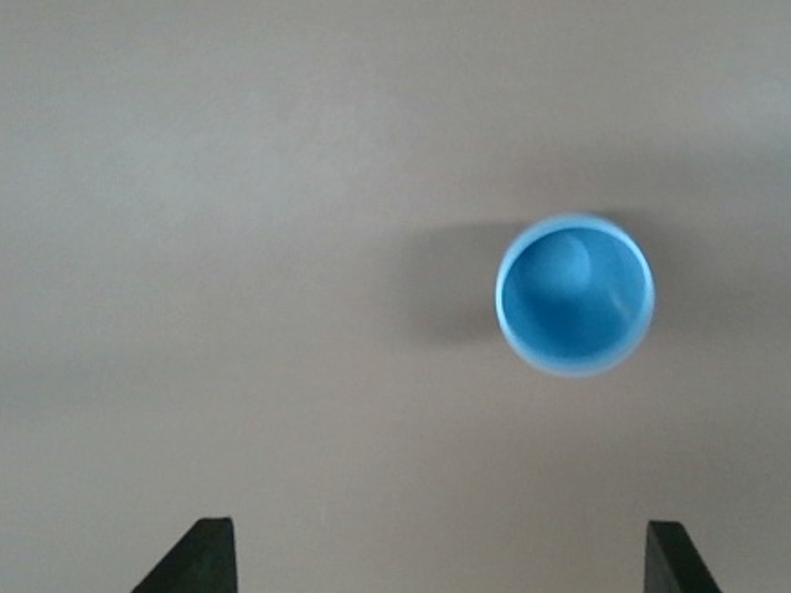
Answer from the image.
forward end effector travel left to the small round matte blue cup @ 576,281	283 mm
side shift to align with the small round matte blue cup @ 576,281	68 mm right
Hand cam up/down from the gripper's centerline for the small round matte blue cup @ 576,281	up
